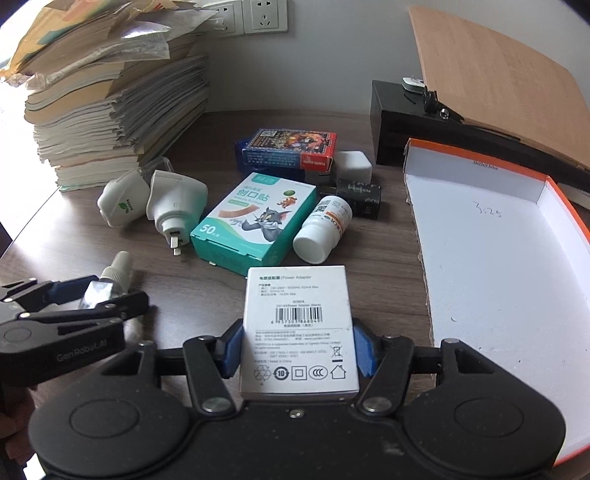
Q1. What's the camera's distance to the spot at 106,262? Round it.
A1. It's 23 centimetres away.

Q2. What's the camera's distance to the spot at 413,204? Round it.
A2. It's 27 centimetres away.

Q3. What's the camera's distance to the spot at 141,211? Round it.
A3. It's 26 centimetres away.

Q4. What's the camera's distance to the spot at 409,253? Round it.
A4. It's 23 centimetres away.

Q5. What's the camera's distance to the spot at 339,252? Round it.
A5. It's 23 centimetres away.

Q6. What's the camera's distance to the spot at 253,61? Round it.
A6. It's 43 centimetres away.

